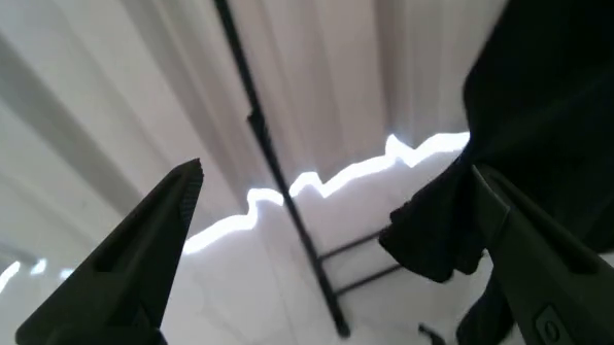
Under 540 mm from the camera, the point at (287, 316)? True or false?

false

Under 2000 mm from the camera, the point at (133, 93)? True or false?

true

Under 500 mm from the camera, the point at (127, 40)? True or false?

false

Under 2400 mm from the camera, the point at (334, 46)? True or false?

true

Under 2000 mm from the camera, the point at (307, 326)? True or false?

true

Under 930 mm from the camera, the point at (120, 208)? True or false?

false

